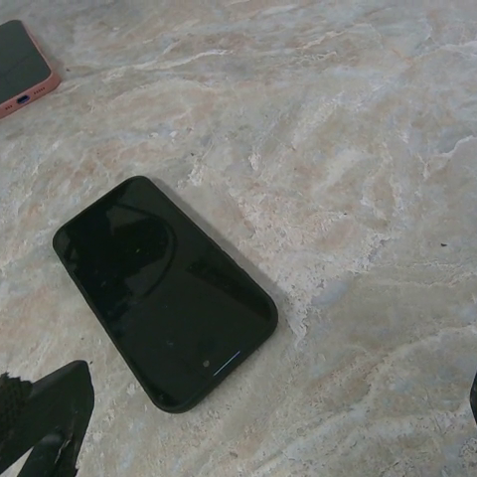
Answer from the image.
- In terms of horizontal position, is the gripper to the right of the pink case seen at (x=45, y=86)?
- yes
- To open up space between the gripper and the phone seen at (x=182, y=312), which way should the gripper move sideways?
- right
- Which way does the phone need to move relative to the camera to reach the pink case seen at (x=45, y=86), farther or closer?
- farther
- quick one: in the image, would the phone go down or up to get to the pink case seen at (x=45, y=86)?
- up
